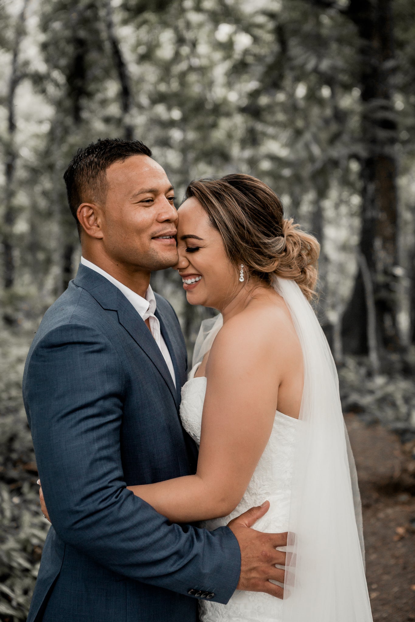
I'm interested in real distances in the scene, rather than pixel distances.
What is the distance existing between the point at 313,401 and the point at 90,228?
4.20ft

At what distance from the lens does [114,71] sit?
34.5 ft

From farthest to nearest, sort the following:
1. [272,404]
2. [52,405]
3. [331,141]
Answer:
[331,141] > [272,404] > [52,405]

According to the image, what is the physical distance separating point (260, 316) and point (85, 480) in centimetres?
99

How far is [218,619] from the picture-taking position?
209 centimetres

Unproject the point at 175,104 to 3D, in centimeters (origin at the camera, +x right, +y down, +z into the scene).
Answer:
(-64, -422, 966)

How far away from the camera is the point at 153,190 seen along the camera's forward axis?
2.20 m

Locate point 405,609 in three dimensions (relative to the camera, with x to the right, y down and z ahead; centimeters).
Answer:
(148, 224, 356)

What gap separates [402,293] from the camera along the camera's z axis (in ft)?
39.6

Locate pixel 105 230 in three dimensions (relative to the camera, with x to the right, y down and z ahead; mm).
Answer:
(-465, -367, 2164)

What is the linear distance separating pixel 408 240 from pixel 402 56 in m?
11.5

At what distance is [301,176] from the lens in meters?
8.66

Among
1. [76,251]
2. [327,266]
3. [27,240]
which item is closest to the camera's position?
[327,266]

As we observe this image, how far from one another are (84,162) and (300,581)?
6.76 ft

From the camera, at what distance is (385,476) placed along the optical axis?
555cm

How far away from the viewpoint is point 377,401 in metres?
7.95

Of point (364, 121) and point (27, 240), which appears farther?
point (27, 240)

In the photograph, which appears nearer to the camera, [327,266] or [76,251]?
[327,266]

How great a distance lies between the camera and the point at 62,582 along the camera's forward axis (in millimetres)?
1792

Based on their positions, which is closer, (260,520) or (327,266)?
(260,520)

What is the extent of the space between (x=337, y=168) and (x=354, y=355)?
3.96 meters

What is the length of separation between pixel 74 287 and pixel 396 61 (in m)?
9.62

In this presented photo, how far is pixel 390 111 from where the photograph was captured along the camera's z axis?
354 inches
